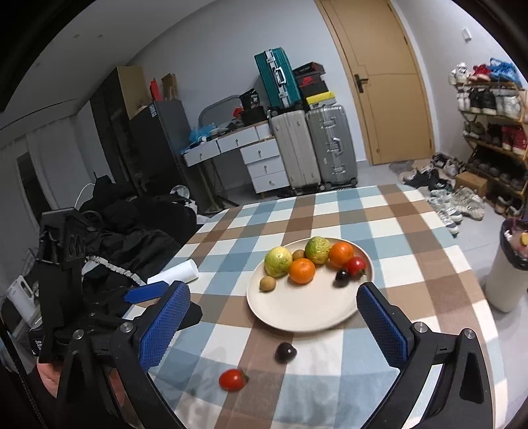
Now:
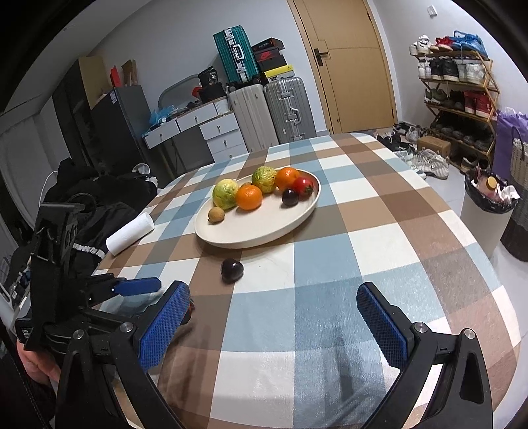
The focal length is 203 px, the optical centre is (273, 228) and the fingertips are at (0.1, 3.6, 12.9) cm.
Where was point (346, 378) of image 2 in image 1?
out of view
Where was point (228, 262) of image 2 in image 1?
[283, 346]
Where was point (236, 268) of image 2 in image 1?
[291, 354]
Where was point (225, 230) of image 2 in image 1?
[278, 306]
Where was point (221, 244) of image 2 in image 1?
[277, 328]
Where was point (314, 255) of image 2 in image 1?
[361, 344]
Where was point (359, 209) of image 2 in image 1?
[405, 297]
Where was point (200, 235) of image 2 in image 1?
[252, 308]
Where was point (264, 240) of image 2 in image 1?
[316, 327]
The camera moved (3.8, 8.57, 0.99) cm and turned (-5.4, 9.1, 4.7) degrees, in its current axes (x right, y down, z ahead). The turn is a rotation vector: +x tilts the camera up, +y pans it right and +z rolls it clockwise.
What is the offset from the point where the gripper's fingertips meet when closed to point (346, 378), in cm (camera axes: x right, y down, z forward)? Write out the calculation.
Match in image 1: out of view, so can't triangulate
Estimated depth: about 11.0 cm
Right of the camera: about 5.2 cm
Down from the camera: about 10.9 cm
Offset = (right, down, depth) - fingertips = (5.2, 10.9, 11.0) - (0.1, 3.6, 12.9) = (5.1, 7.3, -1.9) cm
Between the fingers? no
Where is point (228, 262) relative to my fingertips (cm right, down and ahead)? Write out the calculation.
Match in image 1: (283, 346)
Lens distortion: too large to triangulate
Estimated depth: about 21.6 cm
Right of the camera: about -5.0 cm
Down from the camera: about 3.7 cm
Offset = (right, down, depth) - fingertips = (-5.0, 3.7, 21.6) - (0.1, 3.6, 12.9) = (-5.1, 0.1, 8.7) cm
Between the fingers? no
